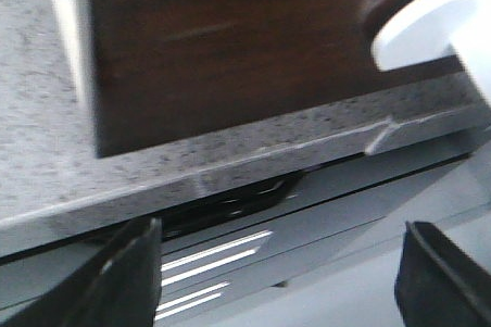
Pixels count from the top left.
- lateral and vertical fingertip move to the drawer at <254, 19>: left 5 millimetres, up 54 millimetres
